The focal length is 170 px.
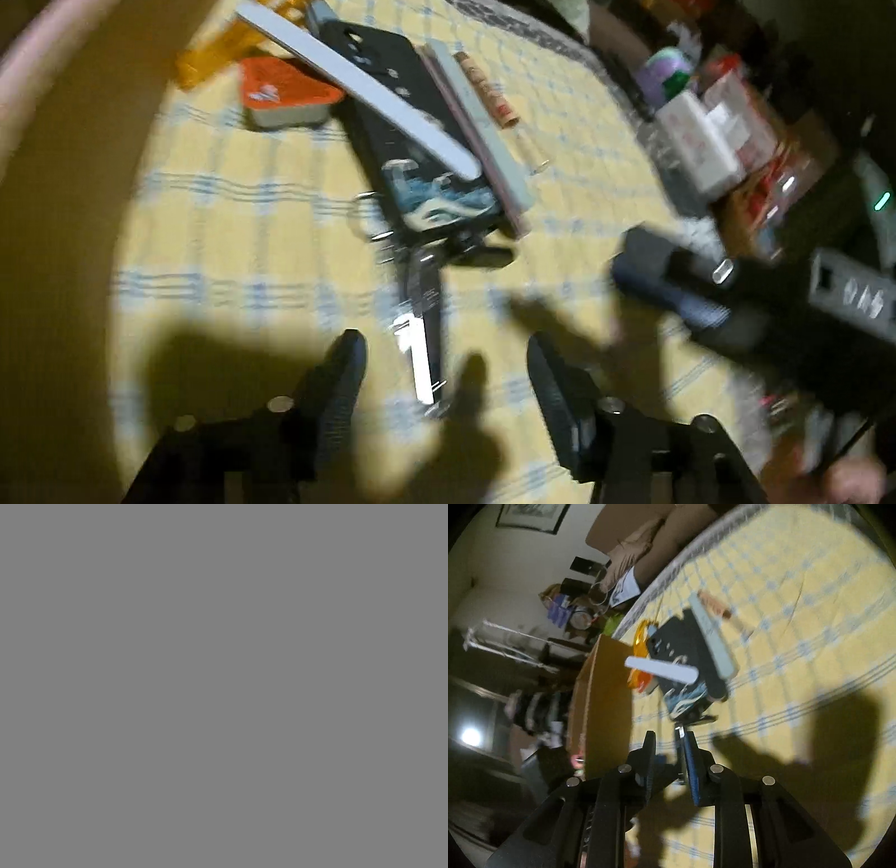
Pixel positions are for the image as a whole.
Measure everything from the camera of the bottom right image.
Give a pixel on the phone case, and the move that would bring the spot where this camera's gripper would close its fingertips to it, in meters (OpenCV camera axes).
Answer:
[680, 660], offset (0.015, -0.076, 0.098)

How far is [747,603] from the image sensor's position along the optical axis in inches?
6.73

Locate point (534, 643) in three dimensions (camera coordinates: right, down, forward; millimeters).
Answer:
(-1378, -478, 1340)

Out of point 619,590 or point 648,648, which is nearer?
point 648,648

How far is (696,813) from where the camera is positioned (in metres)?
0.157

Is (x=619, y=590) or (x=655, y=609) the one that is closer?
(x=655, y=609)

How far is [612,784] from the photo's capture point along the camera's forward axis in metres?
0.068

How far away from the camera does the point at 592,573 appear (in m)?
1.340

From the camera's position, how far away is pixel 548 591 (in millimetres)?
1345

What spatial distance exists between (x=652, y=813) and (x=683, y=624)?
28.7cm

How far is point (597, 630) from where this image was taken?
1.596m

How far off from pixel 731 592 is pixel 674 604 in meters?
0.132

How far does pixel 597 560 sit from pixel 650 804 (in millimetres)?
1914

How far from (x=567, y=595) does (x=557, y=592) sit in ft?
0.569

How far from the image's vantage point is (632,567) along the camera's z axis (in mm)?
803

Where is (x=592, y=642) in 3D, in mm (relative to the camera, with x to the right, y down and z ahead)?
(-809, -509, 1682)

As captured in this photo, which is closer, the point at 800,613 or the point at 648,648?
the point at 800,613

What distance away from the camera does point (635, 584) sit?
0.851 metres
